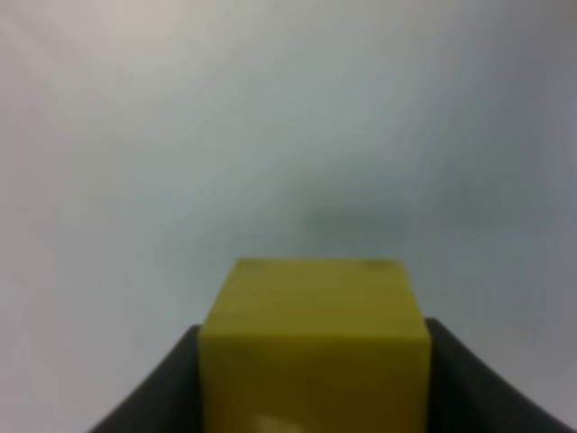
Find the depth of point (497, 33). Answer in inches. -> Close to 5.9 in.
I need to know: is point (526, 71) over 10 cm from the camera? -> yes
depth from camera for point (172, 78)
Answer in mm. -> Roughly 152 mm.
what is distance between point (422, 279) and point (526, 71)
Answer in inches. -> ~2.7 in
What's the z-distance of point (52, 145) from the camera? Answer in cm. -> Maybe 15.9 cm.
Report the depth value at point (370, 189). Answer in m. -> Somewhere near 0.166 m.
